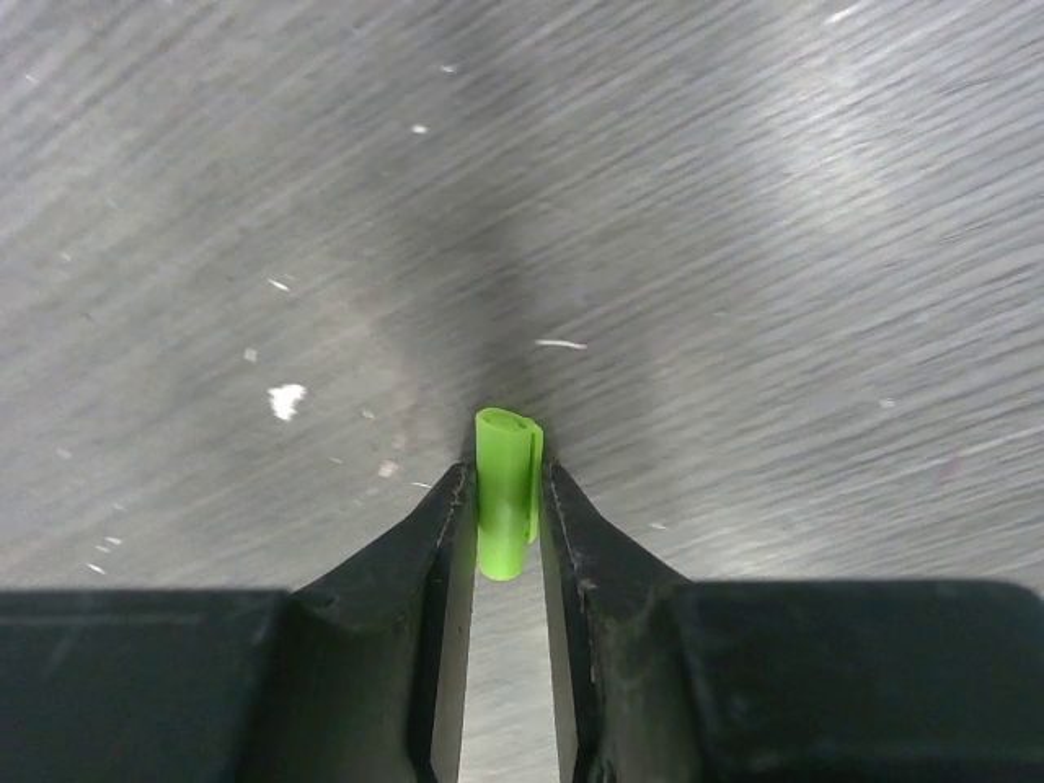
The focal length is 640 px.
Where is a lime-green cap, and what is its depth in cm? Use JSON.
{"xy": [509, 439], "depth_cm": 13.8}
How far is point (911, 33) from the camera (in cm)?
10.7
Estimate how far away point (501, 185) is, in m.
0.124
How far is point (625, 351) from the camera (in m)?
0.136
